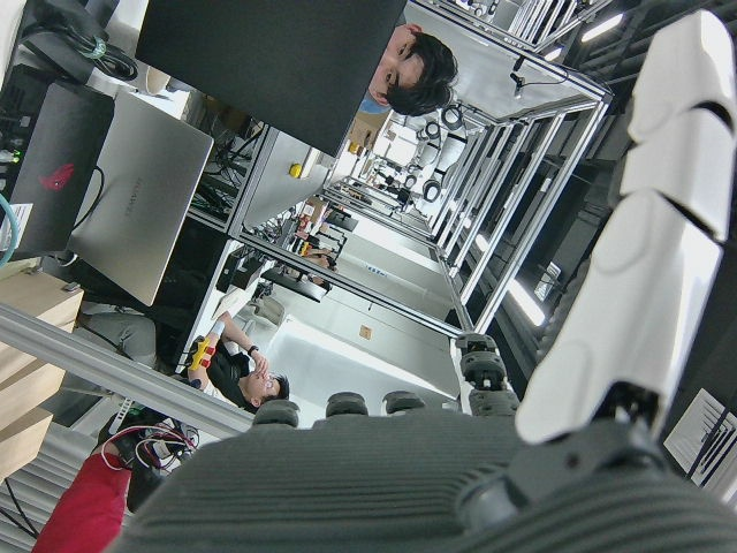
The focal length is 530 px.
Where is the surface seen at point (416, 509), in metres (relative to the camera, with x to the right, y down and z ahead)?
(0.007, 0.033, 0.076)

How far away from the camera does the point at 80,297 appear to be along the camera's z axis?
0.868 m

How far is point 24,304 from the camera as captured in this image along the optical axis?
77.2 cm

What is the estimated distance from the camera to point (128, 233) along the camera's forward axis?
92.4cm

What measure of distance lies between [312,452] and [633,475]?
0.049 meters

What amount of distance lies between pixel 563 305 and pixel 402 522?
0.147 feet

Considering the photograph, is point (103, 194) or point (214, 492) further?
point (103, 194)

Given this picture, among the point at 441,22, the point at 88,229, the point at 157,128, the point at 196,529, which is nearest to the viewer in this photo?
the point at 196,529

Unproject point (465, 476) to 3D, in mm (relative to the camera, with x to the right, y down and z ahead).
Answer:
(15, 30, 83)

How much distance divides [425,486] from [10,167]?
780mm

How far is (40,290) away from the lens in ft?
2.686

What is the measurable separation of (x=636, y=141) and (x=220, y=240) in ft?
7.426

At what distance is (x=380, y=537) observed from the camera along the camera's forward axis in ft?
0.238

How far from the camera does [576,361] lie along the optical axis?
0.081 metres

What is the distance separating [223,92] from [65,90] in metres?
0.212

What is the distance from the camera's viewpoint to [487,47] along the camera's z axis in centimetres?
212.2

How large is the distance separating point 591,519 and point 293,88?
0.695m

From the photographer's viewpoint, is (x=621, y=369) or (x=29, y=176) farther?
(x=29, y=176)

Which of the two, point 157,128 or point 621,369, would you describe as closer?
point 621,369

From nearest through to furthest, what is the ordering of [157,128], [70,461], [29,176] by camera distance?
[29,176] < [157,128] < [70,461]

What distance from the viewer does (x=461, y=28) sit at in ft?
6.657

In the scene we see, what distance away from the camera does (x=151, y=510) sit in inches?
3.18

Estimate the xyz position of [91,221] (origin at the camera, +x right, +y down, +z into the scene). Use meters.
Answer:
(-0.494, -0.104, 0.946)
